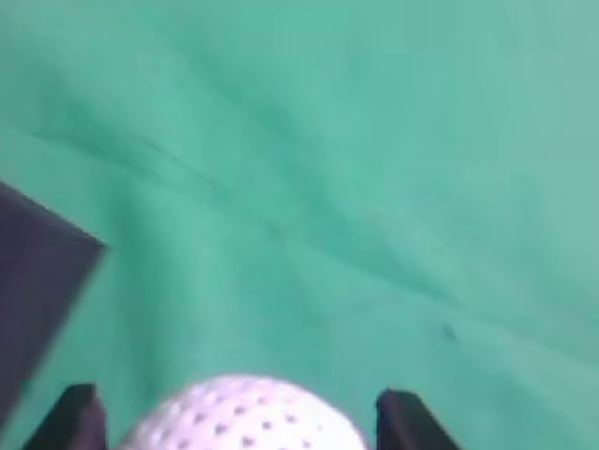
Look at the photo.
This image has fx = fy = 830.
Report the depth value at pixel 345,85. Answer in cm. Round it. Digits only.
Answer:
26
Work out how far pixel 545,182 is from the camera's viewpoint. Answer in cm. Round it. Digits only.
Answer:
27
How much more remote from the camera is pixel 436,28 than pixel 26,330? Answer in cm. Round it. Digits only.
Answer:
10
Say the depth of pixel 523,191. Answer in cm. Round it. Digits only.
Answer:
27
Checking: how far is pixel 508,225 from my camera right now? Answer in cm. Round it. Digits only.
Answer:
27
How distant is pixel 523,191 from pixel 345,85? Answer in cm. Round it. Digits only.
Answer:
7
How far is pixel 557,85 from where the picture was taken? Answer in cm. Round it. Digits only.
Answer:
28
